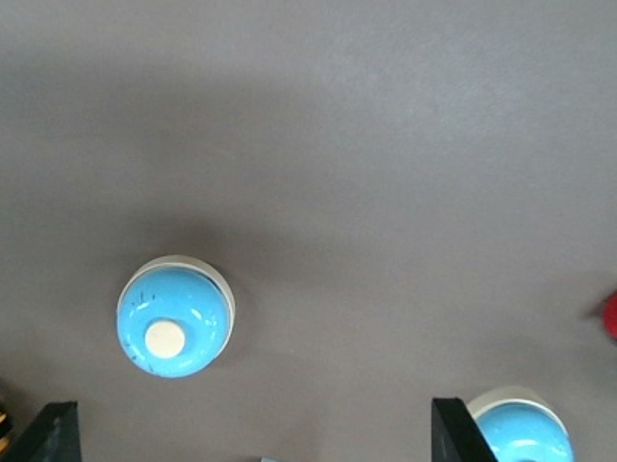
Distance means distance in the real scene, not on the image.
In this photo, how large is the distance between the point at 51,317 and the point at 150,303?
0.077 meters

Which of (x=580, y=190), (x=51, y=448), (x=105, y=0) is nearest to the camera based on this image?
(x=51, y=448)

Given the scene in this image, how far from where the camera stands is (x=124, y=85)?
0.313 metres

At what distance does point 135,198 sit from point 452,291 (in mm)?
184

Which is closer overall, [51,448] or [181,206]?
[51,448]

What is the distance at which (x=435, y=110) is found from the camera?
0.318 meters

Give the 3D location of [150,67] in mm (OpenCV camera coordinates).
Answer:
(-84, -87, 311)

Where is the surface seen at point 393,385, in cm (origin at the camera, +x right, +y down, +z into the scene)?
(4.9, 8.9, 35.4)

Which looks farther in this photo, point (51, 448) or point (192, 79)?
point (192, 79)

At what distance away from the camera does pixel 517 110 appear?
318 mm

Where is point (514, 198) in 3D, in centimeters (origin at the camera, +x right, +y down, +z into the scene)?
(11.3, -1.8, 33.0)

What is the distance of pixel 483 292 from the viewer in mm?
342

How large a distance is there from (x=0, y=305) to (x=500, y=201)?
0.287 metres

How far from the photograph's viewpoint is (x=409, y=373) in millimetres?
352

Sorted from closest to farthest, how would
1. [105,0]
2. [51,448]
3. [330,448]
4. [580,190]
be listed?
[51,448] → [105,0] → [580,190] → [330,448]

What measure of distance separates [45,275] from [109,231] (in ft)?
0.150

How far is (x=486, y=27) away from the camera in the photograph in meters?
0.308

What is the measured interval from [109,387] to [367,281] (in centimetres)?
16.3

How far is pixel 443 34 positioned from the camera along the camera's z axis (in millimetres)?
309

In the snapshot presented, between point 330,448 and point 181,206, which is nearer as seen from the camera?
point 181,206

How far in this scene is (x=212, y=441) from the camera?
361mm

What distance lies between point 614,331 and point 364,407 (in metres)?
0.143

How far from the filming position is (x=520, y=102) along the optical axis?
317mm
